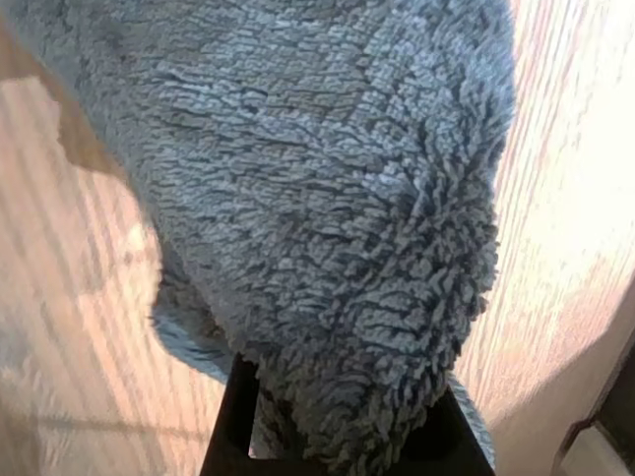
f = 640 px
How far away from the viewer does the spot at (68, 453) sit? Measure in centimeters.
32.1
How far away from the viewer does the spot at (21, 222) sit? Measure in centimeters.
22.5
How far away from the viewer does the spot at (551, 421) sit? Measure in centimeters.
52.0
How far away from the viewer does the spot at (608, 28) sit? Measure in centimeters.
27.4
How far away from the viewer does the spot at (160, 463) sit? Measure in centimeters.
35.8
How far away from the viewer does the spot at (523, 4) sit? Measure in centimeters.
25.1
